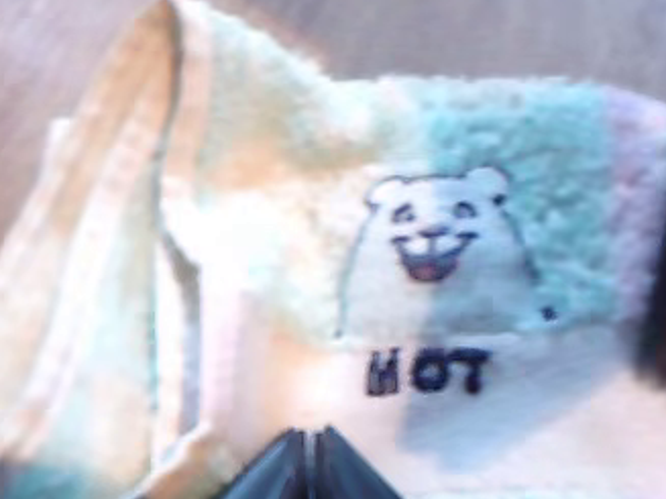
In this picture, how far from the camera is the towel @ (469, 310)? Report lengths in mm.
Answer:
158 mm
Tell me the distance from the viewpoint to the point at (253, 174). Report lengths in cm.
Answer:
16.8 cm
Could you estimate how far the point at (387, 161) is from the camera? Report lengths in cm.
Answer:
17.0 cm
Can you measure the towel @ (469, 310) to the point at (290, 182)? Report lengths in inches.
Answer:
1.6 in
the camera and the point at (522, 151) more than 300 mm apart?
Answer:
No
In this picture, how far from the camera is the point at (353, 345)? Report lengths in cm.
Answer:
15.6 cm
